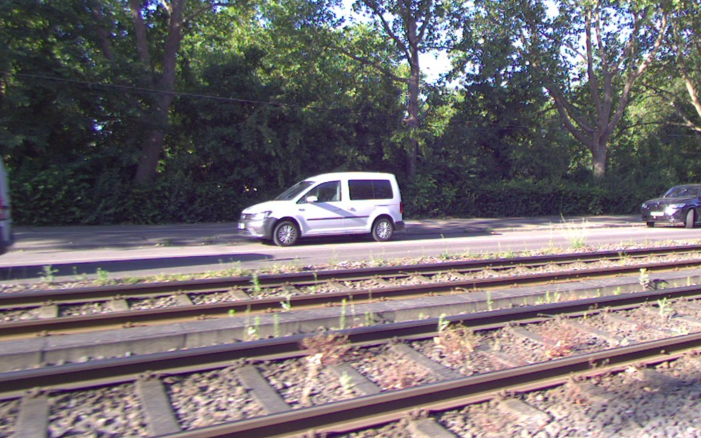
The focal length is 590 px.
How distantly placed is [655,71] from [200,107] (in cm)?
3086

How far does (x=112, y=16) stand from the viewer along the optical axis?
21.8 m

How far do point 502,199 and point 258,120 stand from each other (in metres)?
10.8

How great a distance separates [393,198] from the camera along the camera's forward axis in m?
16.0

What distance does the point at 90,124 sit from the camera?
1833 cm

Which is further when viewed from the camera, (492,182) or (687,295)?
(492,182)

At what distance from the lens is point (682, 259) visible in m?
9.34

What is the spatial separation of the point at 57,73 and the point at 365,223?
9627 millimetres

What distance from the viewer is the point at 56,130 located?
2184cm

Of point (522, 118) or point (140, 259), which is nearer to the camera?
point (140, 259)

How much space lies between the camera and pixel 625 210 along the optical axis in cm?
2716

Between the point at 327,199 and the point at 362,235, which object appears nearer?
the point at 327,199

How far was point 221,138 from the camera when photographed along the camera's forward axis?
788 inches

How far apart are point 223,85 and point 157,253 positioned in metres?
10.2

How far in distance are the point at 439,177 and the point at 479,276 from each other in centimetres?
1591

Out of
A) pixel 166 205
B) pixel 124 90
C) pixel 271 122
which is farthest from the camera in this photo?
pixel 271 122

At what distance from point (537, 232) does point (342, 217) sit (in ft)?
19.8

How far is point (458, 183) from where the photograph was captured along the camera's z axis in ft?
77.7

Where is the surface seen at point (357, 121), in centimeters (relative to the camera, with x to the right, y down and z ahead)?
(32, -397, 2474)

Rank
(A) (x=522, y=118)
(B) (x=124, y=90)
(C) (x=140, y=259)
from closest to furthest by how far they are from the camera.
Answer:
(C) (x=140, y=259), (B) (x=124, y=90), (A) (x=522, y=118)

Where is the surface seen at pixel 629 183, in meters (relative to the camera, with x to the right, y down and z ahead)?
(14.16, -1.70, 28.28)

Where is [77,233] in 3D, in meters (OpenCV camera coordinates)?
(-4.14, 0.18, 9.67)

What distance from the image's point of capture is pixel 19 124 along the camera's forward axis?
57.3 feet
